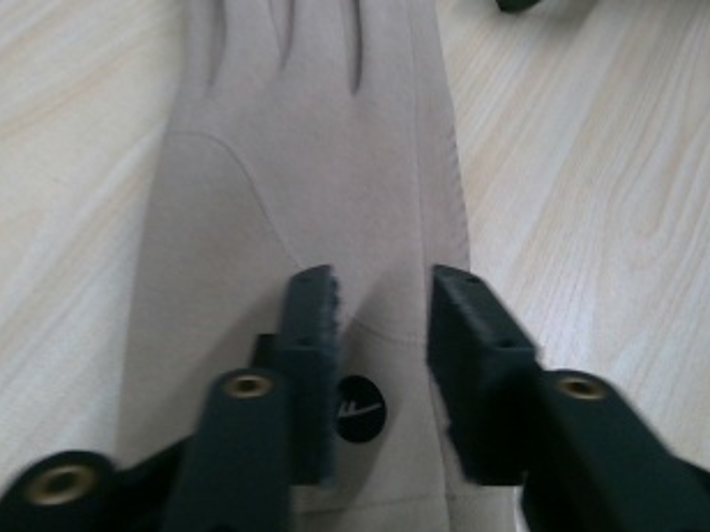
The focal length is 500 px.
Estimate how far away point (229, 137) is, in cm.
16.5
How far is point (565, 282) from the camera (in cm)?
16.6
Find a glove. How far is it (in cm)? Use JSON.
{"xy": [312, 148], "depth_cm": 16.8}
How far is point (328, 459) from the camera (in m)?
0.082
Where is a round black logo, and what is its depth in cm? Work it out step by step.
Location: (360, 408)
Edge pixels: (361, 376), (361, 443)
Span in pixels = 443 - 376 = 67 px
True span ≈ 1.7 cm
Depth = focal length * true span / span in pixels = 500 * 1.7 / 67 = 12.7 cm
